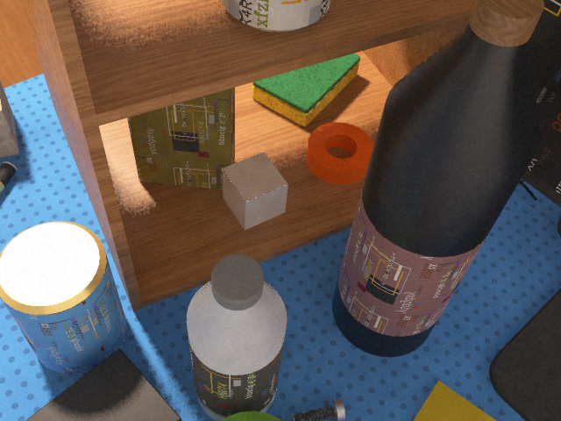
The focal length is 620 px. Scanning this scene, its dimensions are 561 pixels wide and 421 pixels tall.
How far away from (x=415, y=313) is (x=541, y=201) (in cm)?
25.1

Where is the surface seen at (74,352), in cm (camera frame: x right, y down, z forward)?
(-14.9, 10.3, 45.4)

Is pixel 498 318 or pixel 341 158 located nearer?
pixel 498 318

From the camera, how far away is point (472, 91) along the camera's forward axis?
0.309 metres

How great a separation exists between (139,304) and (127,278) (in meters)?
0.046

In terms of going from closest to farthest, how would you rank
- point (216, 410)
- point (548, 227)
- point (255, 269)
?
1. point (255, 269)
2. point (216, 410)
3. point (548, 227)

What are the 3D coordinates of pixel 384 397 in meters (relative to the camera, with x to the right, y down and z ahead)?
(0.082, 0.148, 0.494)

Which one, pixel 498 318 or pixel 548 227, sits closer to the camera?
pixel 498 318

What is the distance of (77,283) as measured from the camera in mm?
413

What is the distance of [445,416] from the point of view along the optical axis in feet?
1.587

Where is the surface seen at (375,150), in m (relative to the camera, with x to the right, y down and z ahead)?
(0.057, -0.036, 0.375)

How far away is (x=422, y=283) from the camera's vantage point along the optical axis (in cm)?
41.6

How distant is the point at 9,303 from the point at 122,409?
10.5 centimetres

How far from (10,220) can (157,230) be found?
13.6 cm

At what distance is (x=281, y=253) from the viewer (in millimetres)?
566

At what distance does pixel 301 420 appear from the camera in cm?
46.7

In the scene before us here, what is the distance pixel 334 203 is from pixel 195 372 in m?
0.229

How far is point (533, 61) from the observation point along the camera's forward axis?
409 millimetres

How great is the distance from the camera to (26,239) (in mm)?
431

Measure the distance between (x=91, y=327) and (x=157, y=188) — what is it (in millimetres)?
184

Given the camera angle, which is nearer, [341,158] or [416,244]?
[416,244]

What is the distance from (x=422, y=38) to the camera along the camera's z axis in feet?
2.021

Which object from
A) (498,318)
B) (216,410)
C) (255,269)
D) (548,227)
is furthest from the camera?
(548,227)
